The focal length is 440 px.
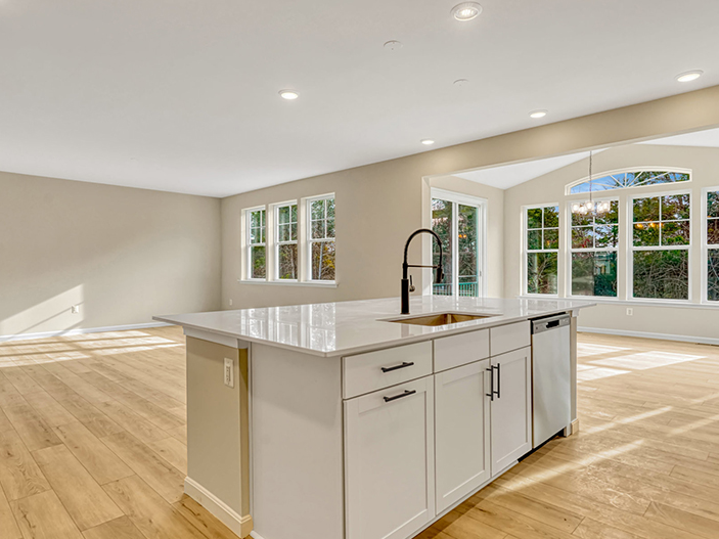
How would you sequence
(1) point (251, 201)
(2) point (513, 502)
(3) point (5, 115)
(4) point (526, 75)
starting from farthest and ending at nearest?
(1) point (251, 201), (3) point (5, 115), (4) point (526, 75), (2) point (513, 502)

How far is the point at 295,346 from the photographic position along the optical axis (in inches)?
57.9

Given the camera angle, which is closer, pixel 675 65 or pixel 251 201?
pixel 675 65

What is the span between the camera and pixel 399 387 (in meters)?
1.68

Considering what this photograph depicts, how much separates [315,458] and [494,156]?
13.7 ft

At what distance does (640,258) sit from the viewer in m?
6.96

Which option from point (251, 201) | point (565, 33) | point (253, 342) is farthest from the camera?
point (251, 201)

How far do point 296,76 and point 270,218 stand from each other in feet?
15.9

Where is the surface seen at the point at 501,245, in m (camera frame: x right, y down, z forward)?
(2.70, -0.45, 8.34)

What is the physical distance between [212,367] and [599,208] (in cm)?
726

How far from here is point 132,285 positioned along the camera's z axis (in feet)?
25.4

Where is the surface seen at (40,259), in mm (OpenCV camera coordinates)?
(-4932, -158, 6744)

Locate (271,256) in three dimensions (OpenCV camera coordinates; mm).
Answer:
(-1616, -243, 8025)

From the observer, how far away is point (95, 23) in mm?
2547

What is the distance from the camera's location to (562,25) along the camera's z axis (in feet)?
8.61

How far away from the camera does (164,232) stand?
8.11 meters

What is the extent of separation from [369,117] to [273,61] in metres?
1.34

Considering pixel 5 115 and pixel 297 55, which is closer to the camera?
pixel 297 55

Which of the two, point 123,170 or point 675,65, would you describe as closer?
point 675,65

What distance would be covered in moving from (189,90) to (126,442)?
2673 mm

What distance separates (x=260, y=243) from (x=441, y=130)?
4.69 metres

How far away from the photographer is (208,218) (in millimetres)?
8801

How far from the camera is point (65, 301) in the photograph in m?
7.01
